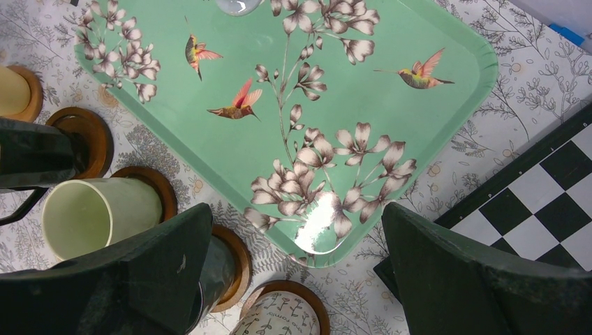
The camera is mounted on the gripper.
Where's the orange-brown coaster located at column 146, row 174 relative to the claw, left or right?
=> Left.
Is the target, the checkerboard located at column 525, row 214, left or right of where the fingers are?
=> Right.
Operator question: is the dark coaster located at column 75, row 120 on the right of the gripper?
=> No.
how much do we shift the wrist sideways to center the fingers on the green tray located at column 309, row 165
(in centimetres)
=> 1.3 cm right.
